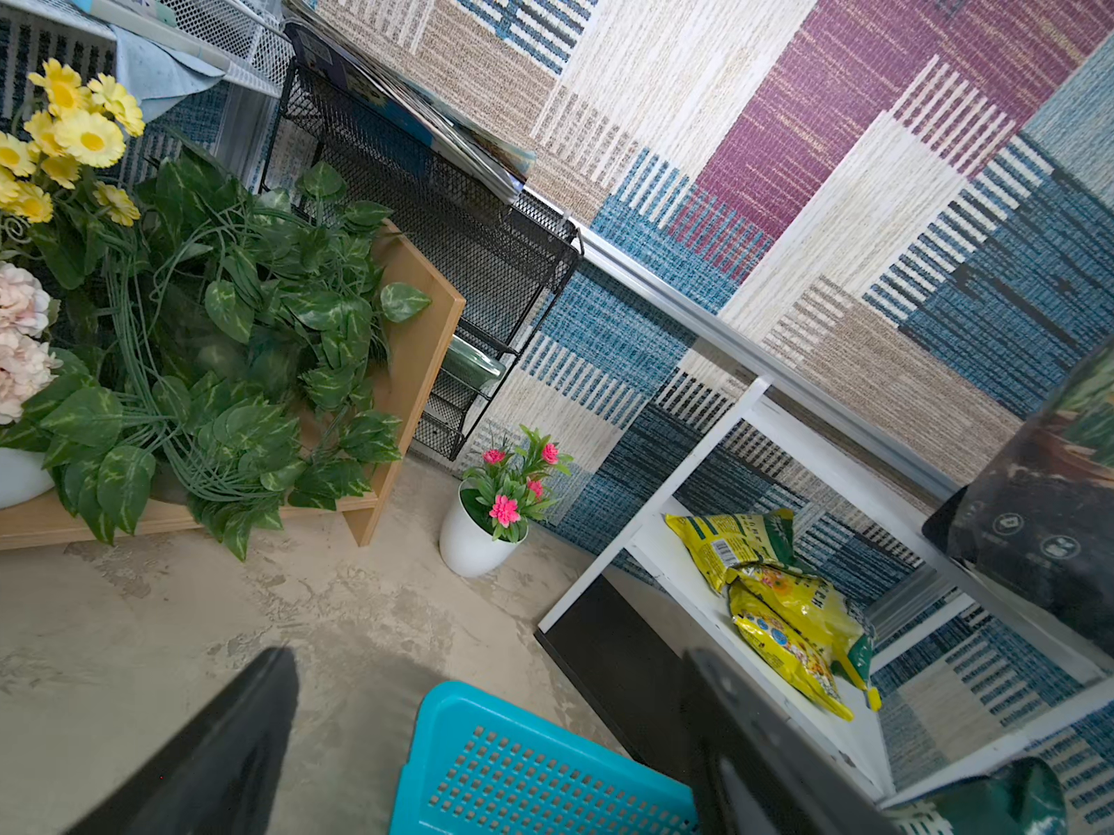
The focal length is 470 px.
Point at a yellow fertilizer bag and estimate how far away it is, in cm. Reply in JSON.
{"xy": [730, 541], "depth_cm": 52.2}
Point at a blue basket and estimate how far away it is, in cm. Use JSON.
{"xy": [507, 775], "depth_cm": 34.6}
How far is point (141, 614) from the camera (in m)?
0.370
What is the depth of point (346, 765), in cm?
36.1
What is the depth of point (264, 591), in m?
0.436
